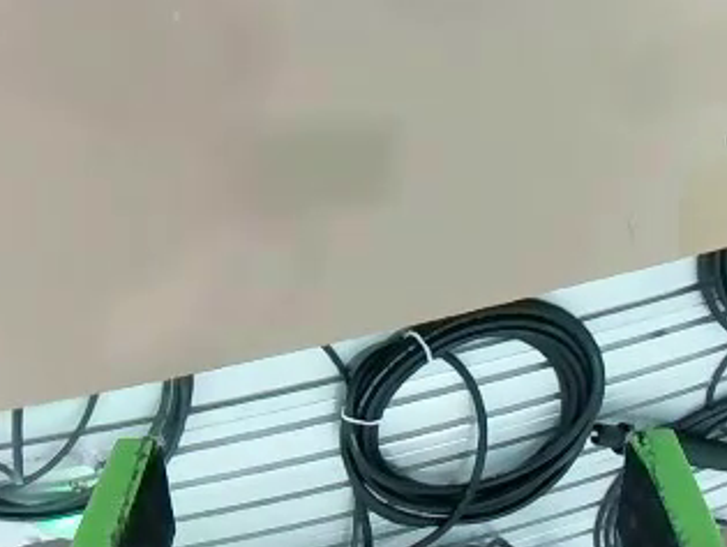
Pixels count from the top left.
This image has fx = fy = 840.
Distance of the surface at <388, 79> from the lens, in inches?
approximately 11.3 in
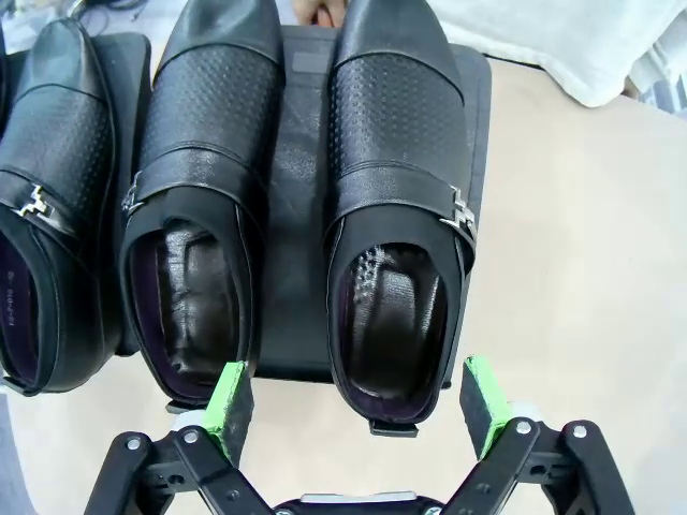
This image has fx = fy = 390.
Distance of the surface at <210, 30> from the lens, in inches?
approximately 7.5 in
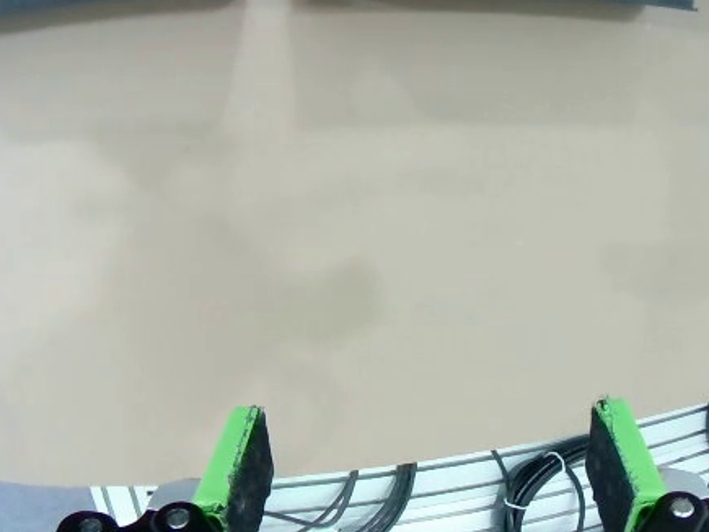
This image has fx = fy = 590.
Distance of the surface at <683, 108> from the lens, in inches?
approximately 13.6 in
